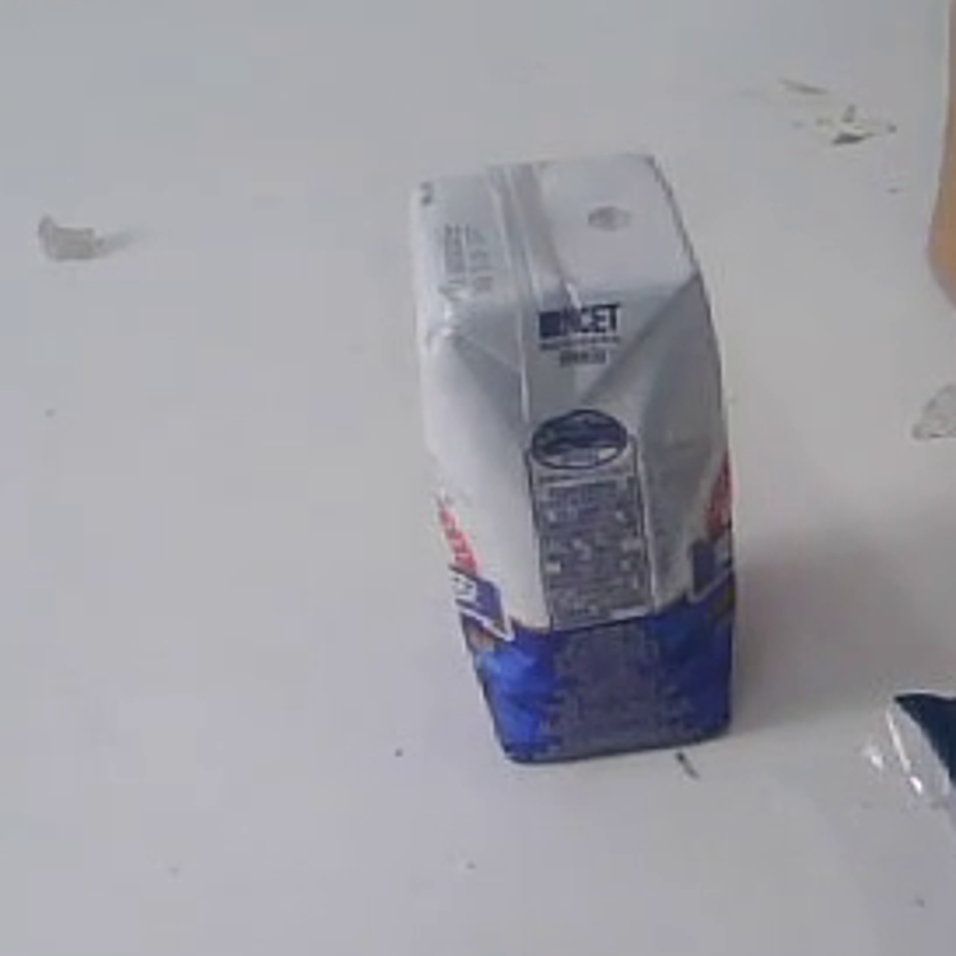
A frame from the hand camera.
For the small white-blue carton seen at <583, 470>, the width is 5.0 cm.
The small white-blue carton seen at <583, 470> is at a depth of 28.3 cm.
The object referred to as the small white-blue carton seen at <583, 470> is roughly 10.8 cm long.
